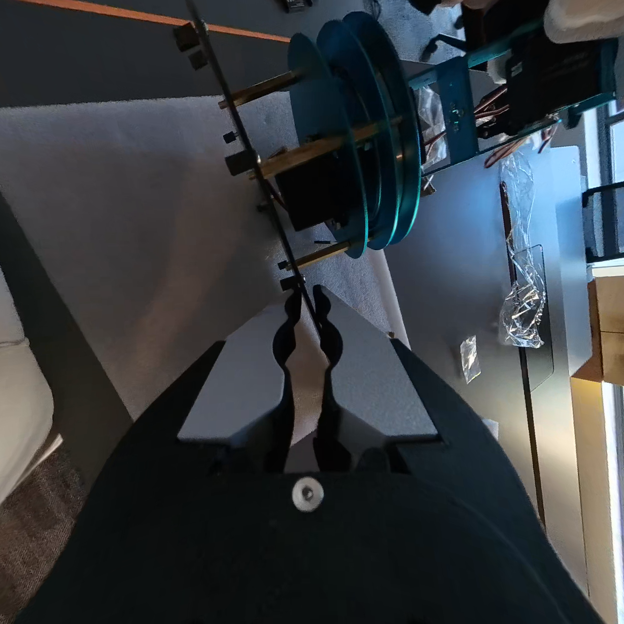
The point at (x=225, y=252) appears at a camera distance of 22.5 centimeters.
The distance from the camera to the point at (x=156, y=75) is 19.7 centimeters.
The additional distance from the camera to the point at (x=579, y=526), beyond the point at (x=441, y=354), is 24.8 centimeters.
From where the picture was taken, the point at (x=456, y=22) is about 187.2 centimeters away.
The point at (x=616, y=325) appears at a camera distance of 215.2 centimeters.
